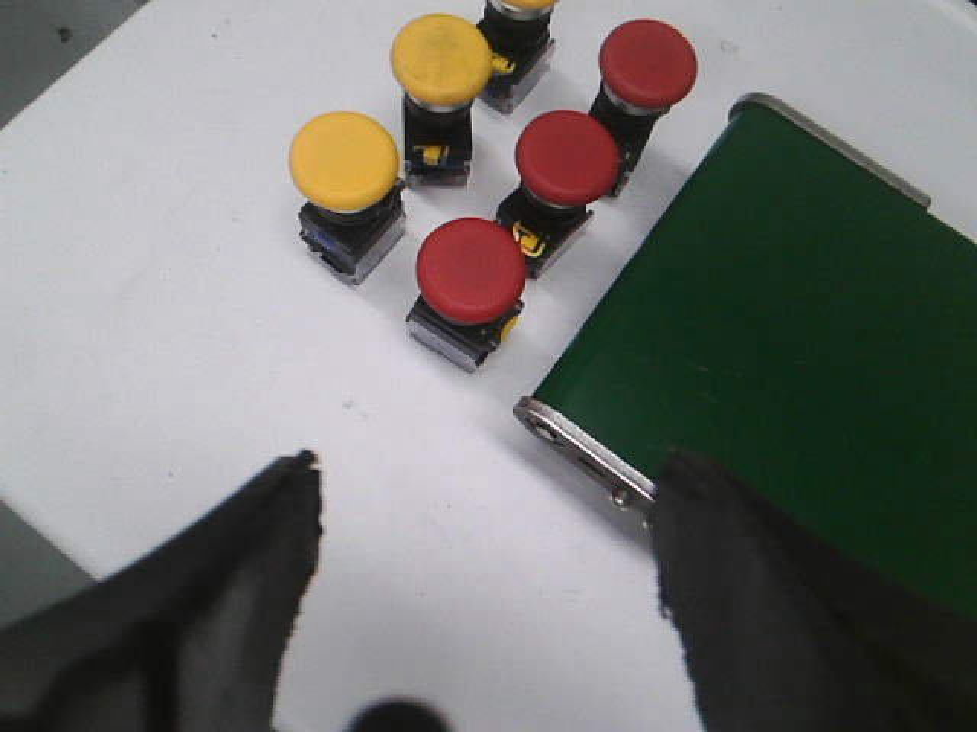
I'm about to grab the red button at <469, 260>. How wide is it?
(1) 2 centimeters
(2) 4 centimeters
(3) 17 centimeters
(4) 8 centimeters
2
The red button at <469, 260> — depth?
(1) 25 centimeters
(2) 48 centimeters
1
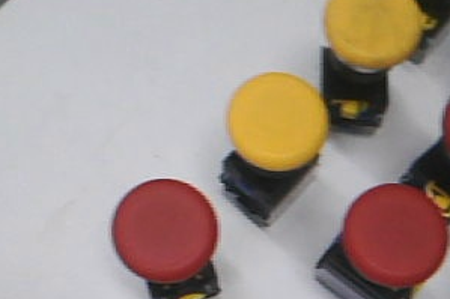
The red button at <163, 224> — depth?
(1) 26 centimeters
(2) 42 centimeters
1
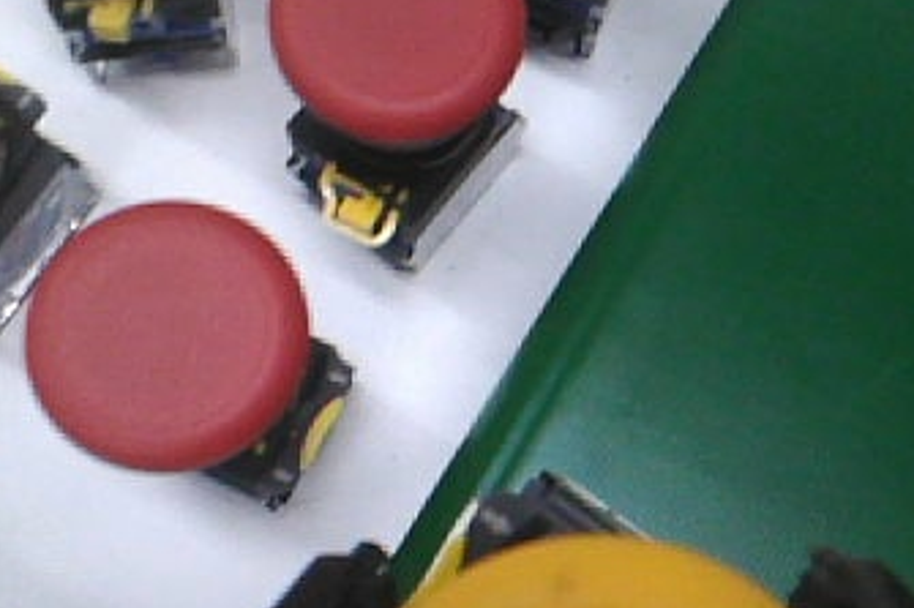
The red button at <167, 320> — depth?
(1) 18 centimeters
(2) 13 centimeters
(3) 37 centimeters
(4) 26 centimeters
1
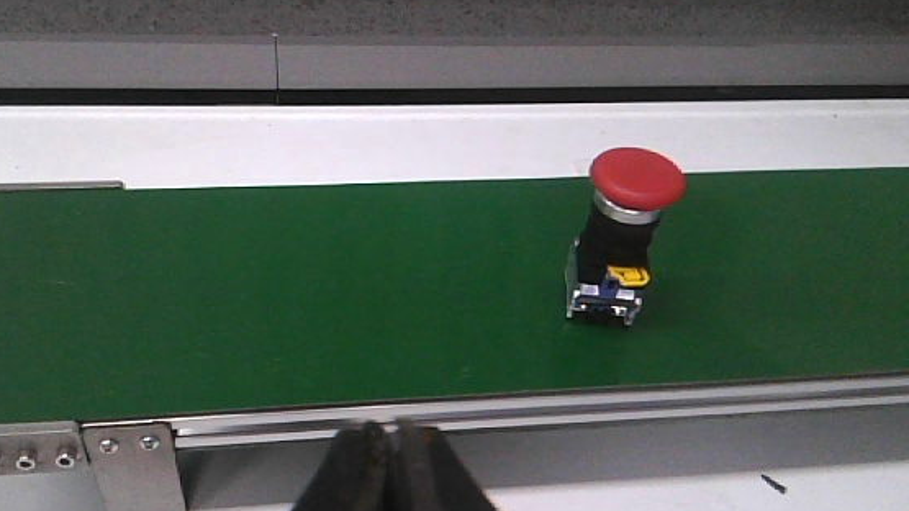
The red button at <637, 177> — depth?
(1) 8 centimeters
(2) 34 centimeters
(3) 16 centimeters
2
